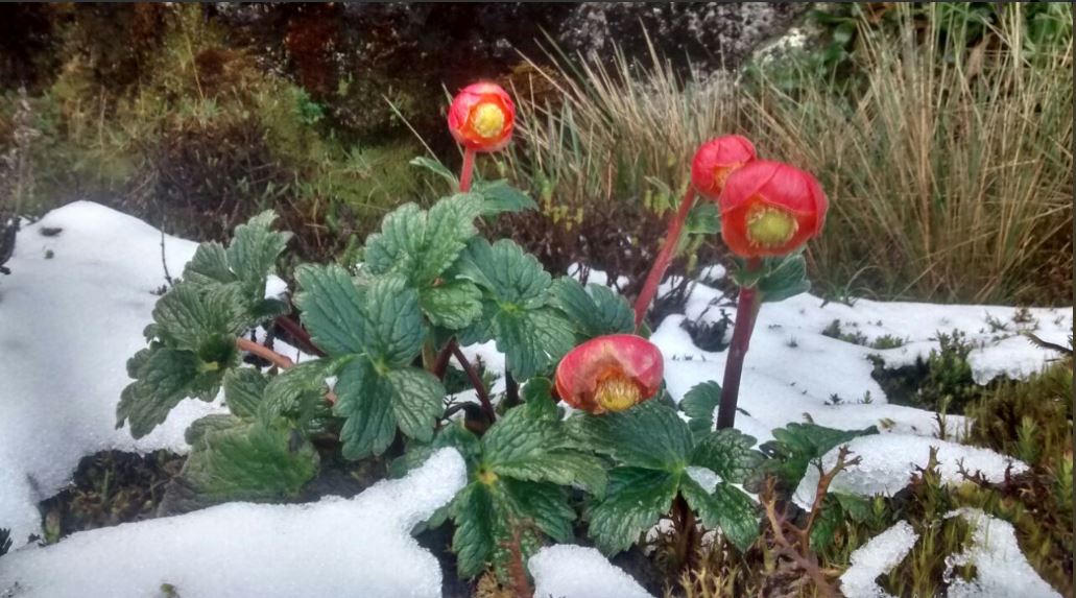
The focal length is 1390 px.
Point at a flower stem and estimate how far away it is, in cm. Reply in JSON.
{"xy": [739, 349], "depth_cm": 67.8}
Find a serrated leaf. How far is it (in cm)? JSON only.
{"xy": [249, 462], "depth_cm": 65.0}
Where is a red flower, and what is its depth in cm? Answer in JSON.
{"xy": [611, 374], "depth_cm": 57.9}
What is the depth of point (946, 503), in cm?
64.7
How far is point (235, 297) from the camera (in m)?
0.666
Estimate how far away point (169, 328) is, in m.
0.674
